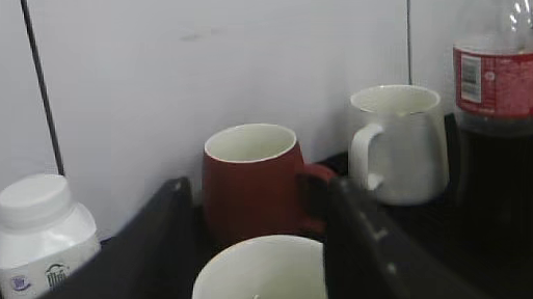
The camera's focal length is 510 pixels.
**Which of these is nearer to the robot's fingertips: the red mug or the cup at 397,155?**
The red mug.

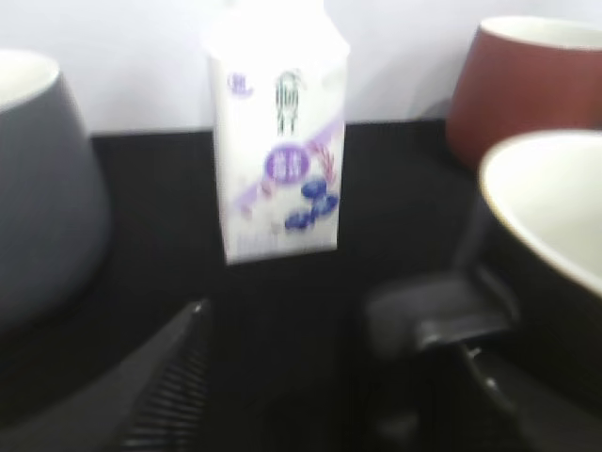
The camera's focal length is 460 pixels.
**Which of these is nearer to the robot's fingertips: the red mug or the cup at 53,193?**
The cup.

